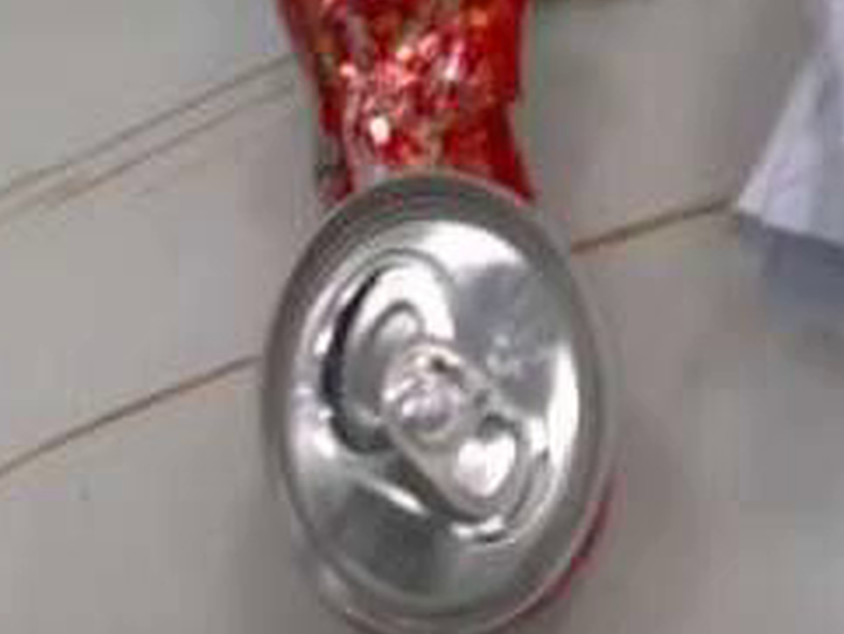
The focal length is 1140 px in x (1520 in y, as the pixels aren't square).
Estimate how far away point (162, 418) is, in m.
0.235
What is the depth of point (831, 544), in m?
0.172
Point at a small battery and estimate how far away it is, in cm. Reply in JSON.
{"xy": [436, 397], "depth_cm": 17.5}
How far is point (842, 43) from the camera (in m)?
0.178
